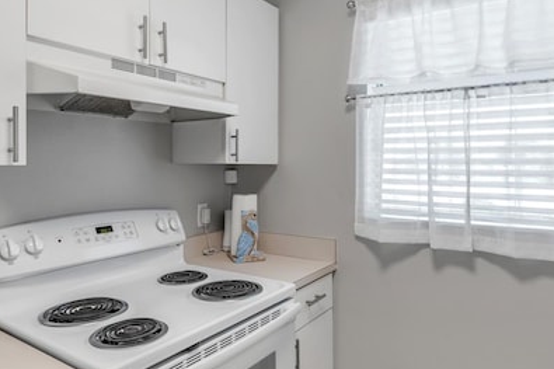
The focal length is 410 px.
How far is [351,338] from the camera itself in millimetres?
2036

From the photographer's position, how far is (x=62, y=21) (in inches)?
48.0

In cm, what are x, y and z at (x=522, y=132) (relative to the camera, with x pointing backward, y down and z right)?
(-157, -20, 93)

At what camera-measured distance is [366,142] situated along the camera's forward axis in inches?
75.4

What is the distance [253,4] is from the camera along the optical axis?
1988 mm

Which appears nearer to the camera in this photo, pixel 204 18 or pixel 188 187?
pixel 204 18

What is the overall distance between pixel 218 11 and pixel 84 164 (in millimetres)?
855

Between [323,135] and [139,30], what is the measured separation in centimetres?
100

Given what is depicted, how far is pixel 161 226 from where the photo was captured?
6.11 feet

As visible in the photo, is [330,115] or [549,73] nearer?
[549,73]

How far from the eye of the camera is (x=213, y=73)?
69.2 inches

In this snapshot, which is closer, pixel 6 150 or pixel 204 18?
pixel 6 150

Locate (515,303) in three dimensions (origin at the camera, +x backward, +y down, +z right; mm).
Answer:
(-1643, 461, 931)

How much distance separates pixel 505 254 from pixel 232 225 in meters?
1.25

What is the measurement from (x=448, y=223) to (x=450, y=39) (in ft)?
2.51

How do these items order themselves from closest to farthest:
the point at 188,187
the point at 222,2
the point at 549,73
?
the point at 549,73, the point at 222,2, the point at 188,187

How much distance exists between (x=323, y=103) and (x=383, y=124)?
35 cm

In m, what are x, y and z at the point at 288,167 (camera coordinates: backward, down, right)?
(-2.19, -0.09, 0.06)

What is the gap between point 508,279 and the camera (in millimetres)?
1652

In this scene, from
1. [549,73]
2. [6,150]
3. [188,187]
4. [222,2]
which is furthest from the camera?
[188,187]

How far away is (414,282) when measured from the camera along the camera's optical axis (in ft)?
6.10

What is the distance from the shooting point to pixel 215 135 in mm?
1857

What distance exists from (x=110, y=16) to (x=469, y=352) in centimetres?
188
